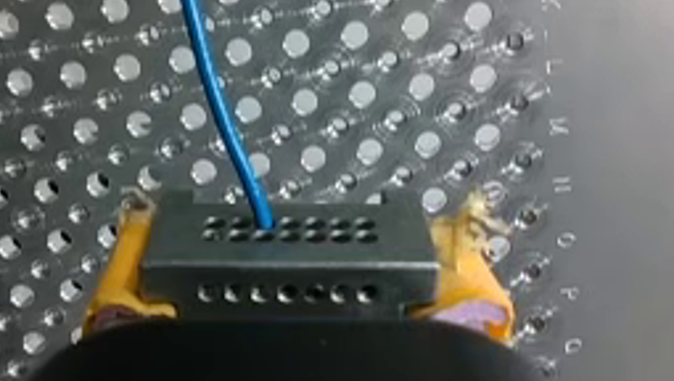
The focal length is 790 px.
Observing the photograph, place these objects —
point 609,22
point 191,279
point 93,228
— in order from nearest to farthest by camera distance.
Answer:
1. point 191,279
2. point 609,22
3. point 93,228

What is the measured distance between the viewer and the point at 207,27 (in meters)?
0.266

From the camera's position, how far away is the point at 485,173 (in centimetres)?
27.6

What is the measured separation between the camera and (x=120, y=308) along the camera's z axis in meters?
0.118

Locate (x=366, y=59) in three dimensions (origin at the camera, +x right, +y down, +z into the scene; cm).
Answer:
(1.0, -4.4, 26.7)

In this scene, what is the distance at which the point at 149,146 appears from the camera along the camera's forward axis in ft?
0.917

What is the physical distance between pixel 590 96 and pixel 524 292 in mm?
72

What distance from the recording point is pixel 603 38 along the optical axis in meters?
0.261

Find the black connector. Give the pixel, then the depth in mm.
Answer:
[281, 247], 120 mm

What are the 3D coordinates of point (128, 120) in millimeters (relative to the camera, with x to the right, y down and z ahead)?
(-74, -25, 278)

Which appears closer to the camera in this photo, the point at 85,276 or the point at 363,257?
the point at 363,257

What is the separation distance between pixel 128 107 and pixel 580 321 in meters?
0.178

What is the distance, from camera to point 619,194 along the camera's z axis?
0.275m

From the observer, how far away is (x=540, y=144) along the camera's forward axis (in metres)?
0.272

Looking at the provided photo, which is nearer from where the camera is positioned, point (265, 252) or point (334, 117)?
point (265, 252)

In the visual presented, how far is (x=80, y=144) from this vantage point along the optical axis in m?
0.281

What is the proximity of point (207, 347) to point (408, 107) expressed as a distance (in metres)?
0.195

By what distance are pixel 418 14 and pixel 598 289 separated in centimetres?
11.5

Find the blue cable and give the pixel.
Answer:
[207,64]
